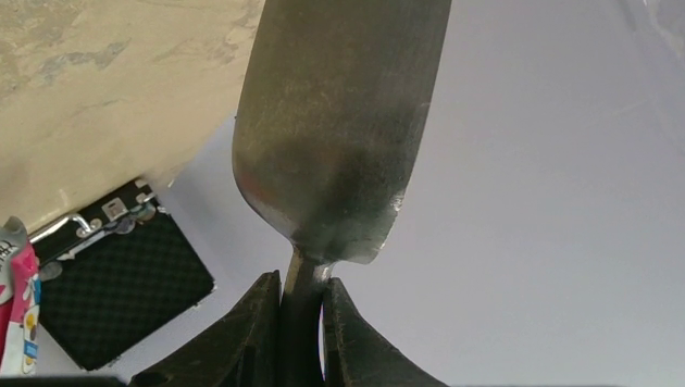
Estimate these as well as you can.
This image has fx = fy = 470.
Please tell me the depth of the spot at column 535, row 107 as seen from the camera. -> About 43.5 centimetres
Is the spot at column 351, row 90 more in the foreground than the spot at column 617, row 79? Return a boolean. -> True
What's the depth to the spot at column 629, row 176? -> About 41.5 centimetres
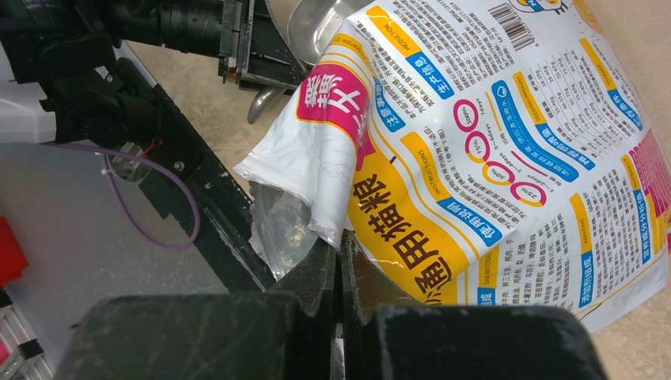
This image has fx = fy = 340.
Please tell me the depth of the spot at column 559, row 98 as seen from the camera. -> About 21.2 centimetres
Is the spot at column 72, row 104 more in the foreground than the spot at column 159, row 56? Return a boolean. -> True
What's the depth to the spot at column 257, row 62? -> About 34.5 centimetres
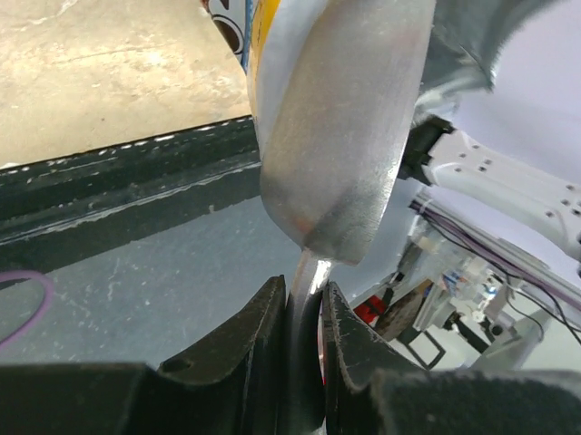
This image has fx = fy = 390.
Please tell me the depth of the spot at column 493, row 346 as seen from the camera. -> About 88.3 centimetres
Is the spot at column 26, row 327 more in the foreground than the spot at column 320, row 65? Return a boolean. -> False
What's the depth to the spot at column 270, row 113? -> About 12.3 centimetres
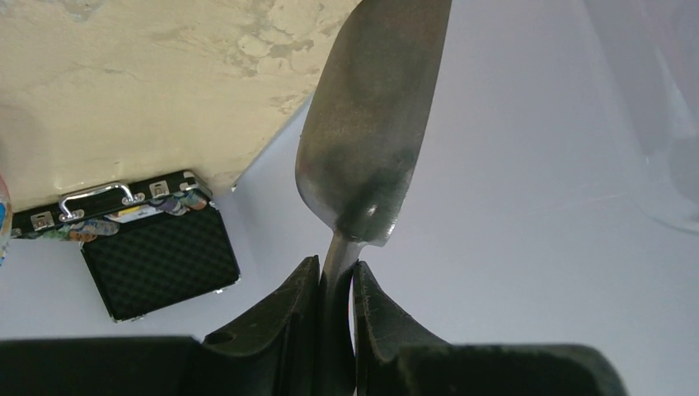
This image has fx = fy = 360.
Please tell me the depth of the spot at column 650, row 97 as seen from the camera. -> About 23.3 centimetres
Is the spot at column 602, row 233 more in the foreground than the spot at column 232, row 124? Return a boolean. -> True
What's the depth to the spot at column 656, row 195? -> About 24.5 centimetres
